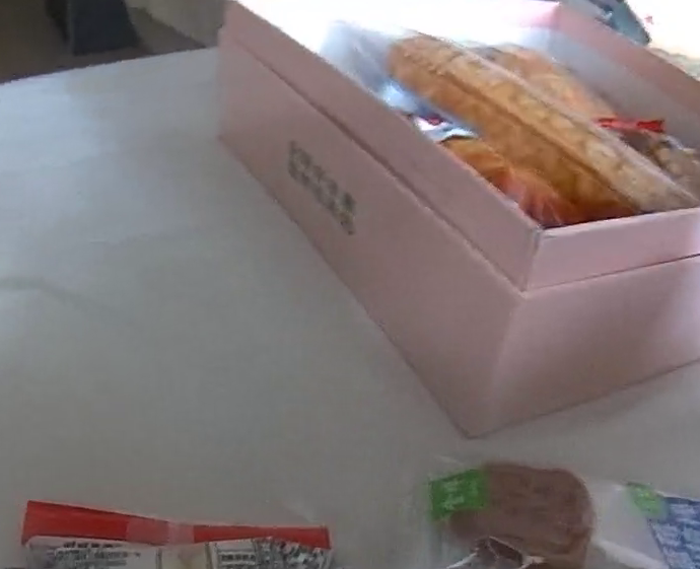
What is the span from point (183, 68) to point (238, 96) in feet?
0.375

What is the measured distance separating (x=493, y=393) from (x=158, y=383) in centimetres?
9.2

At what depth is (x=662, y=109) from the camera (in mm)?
345

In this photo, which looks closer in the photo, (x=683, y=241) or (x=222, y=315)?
(x=683, y=241)

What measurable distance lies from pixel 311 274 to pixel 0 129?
0.172m

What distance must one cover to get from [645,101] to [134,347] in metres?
0.277

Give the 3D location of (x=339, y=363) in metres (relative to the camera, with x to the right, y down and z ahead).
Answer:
(-0.003, 0.023, 0.224)

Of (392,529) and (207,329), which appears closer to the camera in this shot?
(392,529)

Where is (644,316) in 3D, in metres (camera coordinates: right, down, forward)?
(0.090, 0.007, 0.218)

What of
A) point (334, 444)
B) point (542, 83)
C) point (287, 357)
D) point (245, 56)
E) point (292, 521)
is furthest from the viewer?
point (542, 83)

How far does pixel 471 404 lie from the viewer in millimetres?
205

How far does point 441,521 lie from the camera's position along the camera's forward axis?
0.182m

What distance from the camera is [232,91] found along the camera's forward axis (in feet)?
1.013

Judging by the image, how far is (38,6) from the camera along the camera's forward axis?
86.53 inches

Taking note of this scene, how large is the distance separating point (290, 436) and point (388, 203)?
7.4 centimetres

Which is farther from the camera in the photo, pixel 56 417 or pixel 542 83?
pixel 542 83

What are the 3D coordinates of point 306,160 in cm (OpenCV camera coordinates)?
(-1.4, -4.3, 26.4)

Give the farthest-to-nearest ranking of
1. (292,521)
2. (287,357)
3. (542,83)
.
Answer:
(542,83) → (287,357) → (292,521)

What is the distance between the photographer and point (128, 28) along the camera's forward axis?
1.834 m

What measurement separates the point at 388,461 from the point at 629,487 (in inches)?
2.87

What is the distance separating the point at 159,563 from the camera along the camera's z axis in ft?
0.433

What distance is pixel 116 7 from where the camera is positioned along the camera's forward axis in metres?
1.793

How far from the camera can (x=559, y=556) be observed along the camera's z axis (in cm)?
16.9
